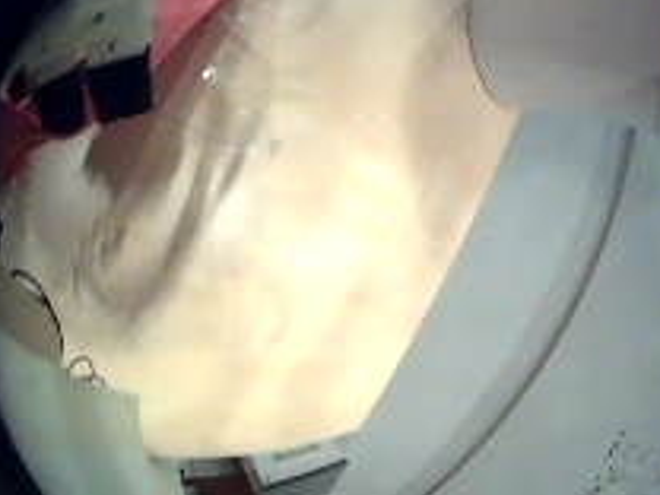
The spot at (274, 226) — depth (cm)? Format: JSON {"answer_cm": 17.6}
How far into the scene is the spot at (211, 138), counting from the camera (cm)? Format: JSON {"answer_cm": 13.6}
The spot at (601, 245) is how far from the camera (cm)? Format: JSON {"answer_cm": 35.4}
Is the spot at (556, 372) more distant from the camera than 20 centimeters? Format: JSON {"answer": true}
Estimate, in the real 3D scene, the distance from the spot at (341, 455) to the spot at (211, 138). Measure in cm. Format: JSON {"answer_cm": 125.6}
